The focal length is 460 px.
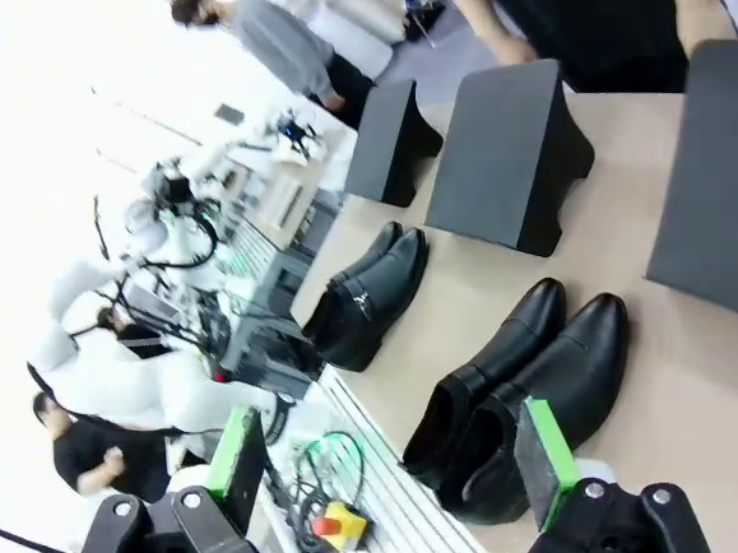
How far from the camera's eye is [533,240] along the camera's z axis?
0.534 meters

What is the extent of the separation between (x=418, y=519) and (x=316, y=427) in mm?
375

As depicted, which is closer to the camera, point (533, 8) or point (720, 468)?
point (720, 468)

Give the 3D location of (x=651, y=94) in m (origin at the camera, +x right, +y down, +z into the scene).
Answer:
(0.374, -0.244, 0.500)

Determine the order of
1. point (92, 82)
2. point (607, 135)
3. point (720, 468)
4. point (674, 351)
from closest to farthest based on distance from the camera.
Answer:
1. point (720, 468)
2. point (674, 351)
3. point (607, 135)
4. point (92, 82)

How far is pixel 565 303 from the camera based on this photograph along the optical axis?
1.604 ft

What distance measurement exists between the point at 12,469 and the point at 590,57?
3.847 m

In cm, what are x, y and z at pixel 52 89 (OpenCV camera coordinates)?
(-284.5, -170.0, 322.7)

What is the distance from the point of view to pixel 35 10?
285.5 cm

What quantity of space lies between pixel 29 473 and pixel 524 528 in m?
3.573

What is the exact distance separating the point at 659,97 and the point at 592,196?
6.80 inches

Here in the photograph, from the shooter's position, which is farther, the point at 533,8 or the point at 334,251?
the point at 334,251

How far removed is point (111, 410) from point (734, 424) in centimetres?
101.4

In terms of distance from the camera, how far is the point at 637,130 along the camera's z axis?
50.3cm

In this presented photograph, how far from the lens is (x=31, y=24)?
2892 mm

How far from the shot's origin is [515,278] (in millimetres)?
591

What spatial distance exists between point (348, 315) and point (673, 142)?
0.552m

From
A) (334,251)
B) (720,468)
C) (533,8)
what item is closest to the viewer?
(720,468)

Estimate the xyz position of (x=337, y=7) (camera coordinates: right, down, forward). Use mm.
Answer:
(-310, -2582, 3901)

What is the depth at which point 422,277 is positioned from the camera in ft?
2.524

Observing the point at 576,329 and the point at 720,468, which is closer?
the point at 720,468

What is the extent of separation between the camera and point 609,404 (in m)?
0.395

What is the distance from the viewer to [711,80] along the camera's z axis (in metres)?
0.311
